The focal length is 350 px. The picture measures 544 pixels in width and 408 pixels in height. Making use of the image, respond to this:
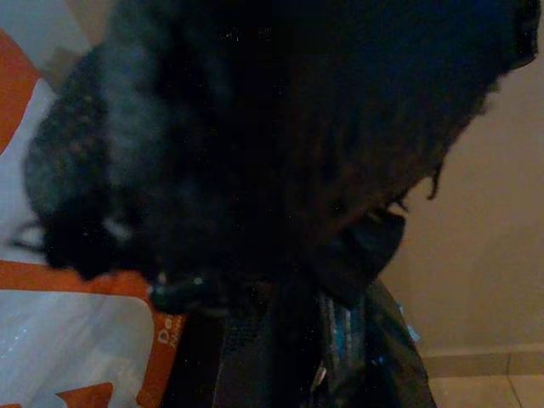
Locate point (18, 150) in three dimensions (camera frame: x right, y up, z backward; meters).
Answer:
(-0.185, 0.038, -0.246)

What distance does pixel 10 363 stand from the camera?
0.720 ft

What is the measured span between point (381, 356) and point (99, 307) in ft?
0.905

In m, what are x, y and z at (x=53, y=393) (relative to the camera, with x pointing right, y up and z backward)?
(-0.155, -0.132, -0.239)

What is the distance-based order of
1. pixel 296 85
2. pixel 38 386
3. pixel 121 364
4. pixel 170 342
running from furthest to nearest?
pixel 170 342 → pixel 121 364 → pixel 38 386 → pixel 296 85

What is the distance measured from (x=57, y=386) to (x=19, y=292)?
0.073m

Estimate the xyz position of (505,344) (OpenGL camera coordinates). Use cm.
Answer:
(55.9, -34.2, -83.4)

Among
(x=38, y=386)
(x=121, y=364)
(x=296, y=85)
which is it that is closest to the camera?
(x=296, y=85)

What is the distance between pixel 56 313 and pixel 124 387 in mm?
94

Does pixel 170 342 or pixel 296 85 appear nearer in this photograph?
pixel 296 85

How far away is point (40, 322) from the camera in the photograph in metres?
0.237

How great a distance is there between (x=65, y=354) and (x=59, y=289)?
47 mm

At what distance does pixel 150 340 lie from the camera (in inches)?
12.86

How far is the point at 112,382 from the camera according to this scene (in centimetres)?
28.2

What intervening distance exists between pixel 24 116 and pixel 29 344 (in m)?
0.167

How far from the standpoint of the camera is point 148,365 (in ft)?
1.054

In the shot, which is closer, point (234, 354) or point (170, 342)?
point (234, 354)

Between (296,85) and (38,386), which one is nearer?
(296,85)

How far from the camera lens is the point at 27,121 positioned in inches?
10.37

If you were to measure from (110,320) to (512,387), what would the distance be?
89.7 centimetres

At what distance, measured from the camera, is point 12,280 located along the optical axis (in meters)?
0.225

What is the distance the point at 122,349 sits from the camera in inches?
11.55

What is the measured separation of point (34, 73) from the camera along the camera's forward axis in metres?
0.302
